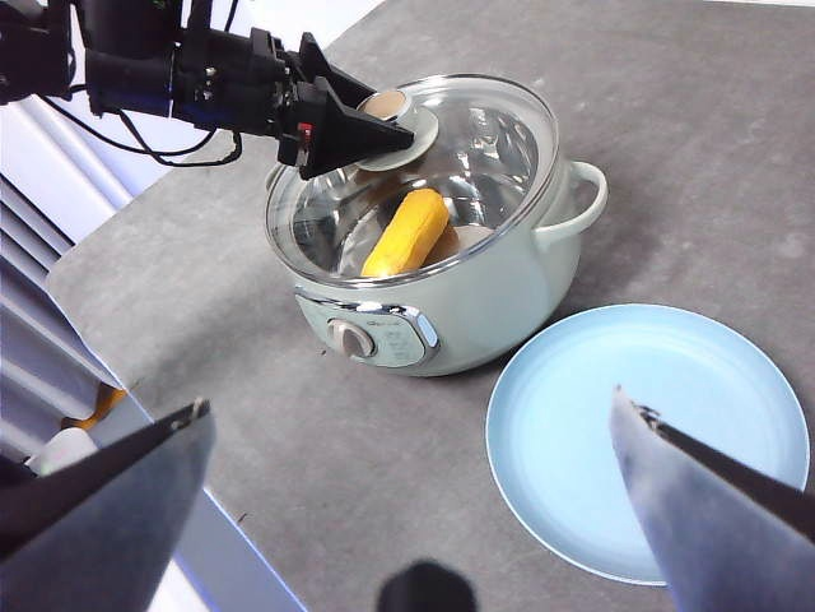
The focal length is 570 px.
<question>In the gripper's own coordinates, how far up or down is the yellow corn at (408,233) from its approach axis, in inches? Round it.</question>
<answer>Shift 2 inches down.</answer>
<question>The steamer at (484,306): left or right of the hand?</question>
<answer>I'm going with right.</answer>
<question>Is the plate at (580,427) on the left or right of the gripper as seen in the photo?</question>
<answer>Right for the plate at (580,427).</answer>
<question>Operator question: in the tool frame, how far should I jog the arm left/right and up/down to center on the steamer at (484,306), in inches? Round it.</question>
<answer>Shift 2 inches right and 3 inches down.</answer>
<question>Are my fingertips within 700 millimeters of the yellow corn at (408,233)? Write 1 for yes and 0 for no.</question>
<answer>1</answer>
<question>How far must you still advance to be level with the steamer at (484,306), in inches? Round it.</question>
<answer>The steamer at (484,306): 10 inches.</answer>
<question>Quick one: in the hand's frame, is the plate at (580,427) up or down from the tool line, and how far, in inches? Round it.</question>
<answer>The gripper should go 6 inches down.</answer>
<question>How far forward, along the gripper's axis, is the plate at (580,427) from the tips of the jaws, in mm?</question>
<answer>The plate at (580,427) is 239 millimeters ahead.</answer>
